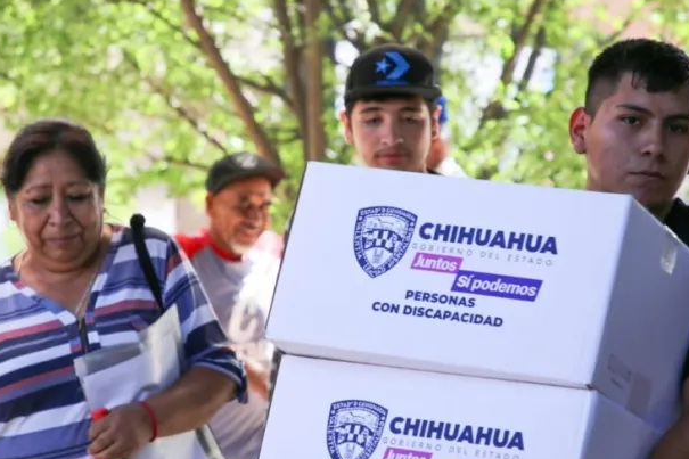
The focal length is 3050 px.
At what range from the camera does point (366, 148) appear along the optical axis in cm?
828

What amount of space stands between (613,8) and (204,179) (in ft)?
7.24

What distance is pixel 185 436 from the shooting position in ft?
23.2

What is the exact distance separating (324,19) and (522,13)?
1.50 metres

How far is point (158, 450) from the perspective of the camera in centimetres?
687

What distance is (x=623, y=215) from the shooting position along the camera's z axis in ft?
15.2

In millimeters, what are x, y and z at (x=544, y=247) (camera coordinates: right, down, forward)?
(310, 28, 4728)

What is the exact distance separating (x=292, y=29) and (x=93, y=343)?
6.40 meters

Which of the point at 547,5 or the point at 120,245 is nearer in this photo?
the point at 120,245

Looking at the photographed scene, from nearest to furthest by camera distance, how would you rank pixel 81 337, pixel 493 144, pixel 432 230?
pixel 432 230 → pixel 81 337 → pixel 493 144

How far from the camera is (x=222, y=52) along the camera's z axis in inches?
558

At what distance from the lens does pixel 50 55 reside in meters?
13.4

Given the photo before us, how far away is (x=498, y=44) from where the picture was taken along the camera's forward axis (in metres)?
13.6

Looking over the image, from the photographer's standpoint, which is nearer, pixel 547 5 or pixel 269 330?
pixel 269 330

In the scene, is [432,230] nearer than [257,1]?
Yes

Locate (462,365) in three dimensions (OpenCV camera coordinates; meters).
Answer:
(0.18, 0.21, 4.70)

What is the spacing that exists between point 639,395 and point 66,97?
29.1 feet

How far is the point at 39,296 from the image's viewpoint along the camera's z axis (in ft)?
22.9

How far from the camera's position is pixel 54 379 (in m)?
6.82

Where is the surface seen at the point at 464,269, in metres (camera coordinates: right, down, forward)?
(0.19, 0.06, 4.79)

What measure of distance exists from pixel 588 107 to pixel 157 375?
5.78 feet

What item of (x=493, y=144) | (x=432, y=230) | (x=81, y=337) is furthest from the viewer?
(x=493, y=144)

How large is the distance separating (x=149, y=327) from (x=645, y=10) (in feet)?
25.0
